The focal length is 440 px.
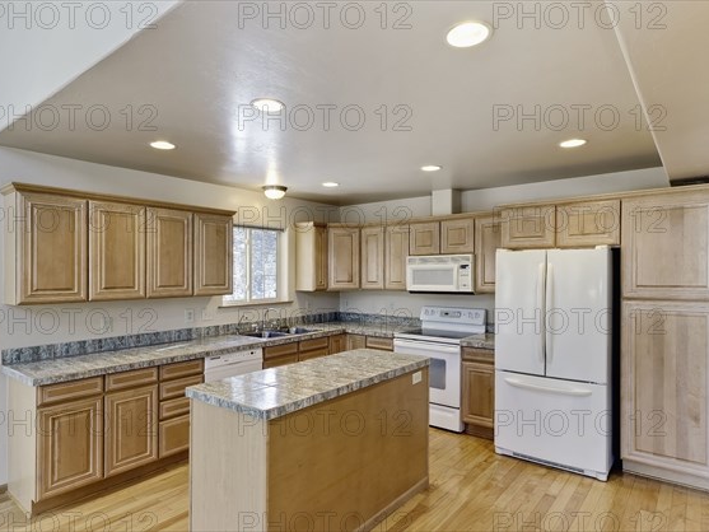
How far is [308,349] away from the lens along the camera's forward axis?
15.2 ft

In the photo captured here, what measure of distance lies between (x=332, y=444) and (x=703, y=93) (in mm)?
2309

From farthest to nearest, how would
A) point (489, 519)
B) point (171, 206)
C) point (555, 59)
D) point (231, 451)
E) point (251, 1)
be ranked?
point (171, 206)
point (489, 519)
point (231, 451)
point (555, 59)
point (251, 1)

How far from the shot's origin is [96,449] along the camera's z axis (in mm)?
3030

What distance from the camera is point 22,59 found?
2.48 m

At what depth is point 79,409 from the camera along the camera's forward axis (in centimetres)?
295

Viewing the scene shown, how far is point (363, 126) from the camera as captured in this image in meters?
2.68

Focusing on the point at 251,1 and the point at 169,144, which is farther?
the point at 169,144

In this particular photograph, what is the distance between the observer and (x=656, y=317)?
3.12m

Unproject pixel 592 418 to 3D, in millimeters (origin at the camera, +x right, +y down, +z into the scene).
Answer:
(1774, 1133, 3242)

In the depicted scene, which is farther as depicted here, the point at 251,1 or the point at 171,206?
the point at 171,206

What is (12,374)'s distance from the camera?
117 inches

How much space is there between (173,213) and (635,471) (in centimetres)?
421

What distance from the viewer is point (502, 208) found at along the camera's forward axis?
3800 millimetres

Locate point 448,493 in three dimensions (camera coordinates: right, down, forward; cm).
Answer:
(66, 159, 306)

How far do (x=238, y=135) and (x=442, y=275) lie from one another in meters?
2.57

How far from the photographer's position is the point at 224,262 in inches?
164

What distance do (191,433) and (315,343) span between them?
2.42 metres

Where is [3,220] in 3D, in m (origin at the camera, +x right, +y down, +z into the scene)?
(-2.43, -0.31, 3.09)

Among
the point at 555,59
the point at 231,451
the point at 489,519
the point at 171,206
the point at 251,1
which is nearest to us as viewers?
the point at 251,1

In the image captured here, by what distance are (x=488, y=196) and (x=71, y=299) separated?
12.8 feet

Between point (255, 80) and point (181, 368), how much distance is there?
2415 mm

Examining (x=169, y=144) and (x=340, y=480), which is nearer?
(x=340, y=480)
